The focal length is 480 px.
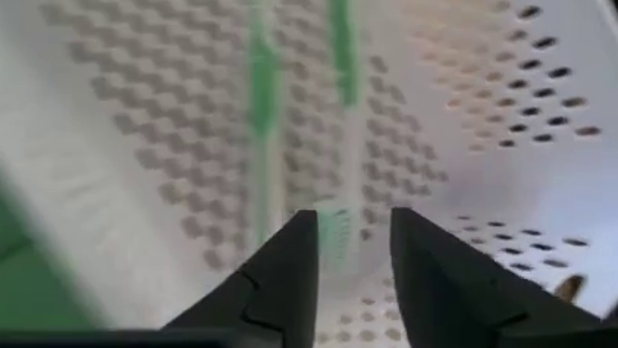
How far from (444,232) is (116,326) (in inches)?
4.34

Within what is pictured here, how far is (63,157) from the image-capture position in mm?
153

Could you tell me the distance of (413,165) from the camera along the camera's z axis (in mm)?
198

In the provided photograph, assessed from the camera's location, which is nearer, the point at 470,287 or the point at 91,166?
the point at 470,287

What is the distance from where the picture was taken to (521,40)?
156 millimetres

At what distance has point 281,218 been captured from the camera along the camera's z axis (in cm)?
18.0

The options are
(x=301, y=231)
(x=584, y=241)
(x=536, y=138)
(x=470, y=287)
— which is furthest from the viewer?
(x=536, y=138)

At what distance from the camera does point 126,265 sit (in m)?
0.157

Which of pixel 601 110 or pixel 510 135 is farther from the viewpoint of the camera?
pixel 510 135

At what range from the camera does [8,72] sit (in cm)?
14.8

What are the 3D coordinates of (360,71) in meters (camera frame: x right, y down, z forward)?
(0.021, -0.042, 0.191)

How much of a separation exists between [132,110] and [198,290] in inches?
2.56

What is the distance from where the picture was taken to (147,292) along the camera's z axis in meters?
0.158

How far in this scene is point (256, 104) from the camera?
6.94 inches

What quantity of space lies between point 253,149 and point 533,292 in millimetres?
124

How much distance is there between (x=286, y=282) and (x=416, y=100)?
0.144 m

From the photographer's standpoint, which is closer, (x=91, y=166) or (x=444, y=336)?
(x=444, y=336)

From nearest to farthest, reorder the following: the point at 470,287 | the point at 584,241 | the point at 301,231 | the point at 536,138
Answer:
the point at 470,287, the point at 301,231, the point at 584,241, the point at 536,138

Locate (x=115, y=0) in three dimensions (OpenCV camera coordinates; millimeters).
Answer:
(-66, -59, 160)

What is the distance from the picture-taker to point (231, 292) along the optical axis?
68 mm

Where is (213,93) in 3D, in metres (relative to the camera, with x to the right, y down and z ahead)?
(-0.034, -0.029, 0.171)

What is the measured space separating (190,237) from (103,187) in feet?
0.108
